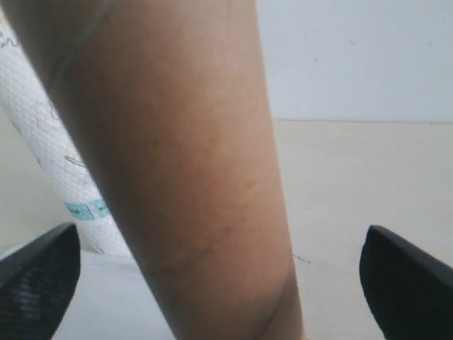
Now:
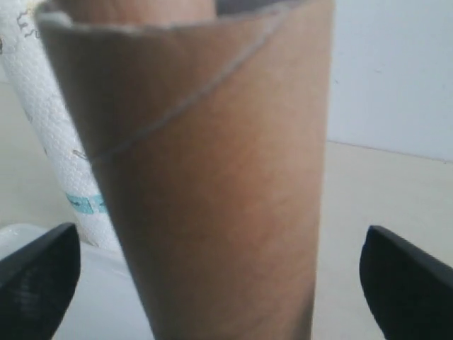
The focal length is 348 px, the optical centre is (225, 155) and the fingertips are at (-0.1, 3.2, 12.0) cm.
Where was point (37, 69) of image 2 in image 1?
[18, 78]
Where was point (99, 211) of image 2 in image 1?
[100, 216]
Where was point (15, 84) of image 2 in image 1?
[0, 97]
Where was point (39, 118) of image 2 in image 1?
[28, 129]
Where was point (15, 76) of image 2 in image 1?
out of view
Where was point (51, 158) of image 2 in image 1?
[44, 167]
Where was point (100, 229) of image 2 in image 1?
[103, 235]
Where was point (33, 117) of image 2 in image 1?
[22, 128]
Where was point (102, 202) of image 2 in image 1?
[101, 204]
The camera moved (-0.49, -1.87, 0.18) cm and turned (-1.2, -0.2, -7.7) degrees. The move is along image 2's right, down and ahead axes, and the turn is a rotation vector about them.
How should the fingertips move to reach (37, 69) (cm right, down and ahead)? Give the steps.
Match in image 1: (18, 78)
Lens distortion: small
Corrected for the turn = (18, 78) rotated by (1.2, 0.2, 7.7) degrees = (31, 43)
Shift in y = 43 - 69 = -26 px
Pixels from centre = 43 - 155 = -112 px
Depth = (focal length · move down - pixels from centre · move ahead) / shift = (348 · (-1.87) - (-112) · 0.18) / (-26) = (-650.76 - (-20.16)) / (-26) = -630.6 / (-26) = 24.3 cm
Right of the camera ≈ -13.0 cm
Down from the camera ≈ -5.9 cm
From the fingertips = (right, down, depth) - fingertips = (-13.0, -5.9, 24.3) - (-0.1, 3.2, 12.0) = (-12.9, -9.1, 12.3) cm
Between the fingers? no
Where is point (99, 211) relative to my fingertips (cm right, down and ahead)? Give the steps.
Match in image 1: (100, 216)
Lens distortion: small
Corrected for the turn = (100, 216) rotated by (1.2, 0.2, 7.7) degrees = (95, 191)
Shift in y = 191 - 211 = -20 px
Pixels from centre = 191 - 155 = 36 px
Depth = (focal length · move down - pixels from centre · move ahead) / shift = (348 · (-1.87) - 36 · 0.18) / (-20) = (-650.76 - 6.48) / (-20) = -657.24 / (-20) = 32.9 cm
Right of the camera = (x - centre x) · depth / focal length = (99 - 225) · 32.9 / 348 = -11.9 cm
Down from the camera = (y - centre y) · depth / focal length = (211 - 155) · 32.9 / 348 = 5.3 cm
From the fingertips = (right, down, depth) - fingertips = (-11.9, 5.3, 32.9) - (-0.1, 3.2, 12.0) = (-11.8, 2.1, 20.9) cm
Between the fingers? no
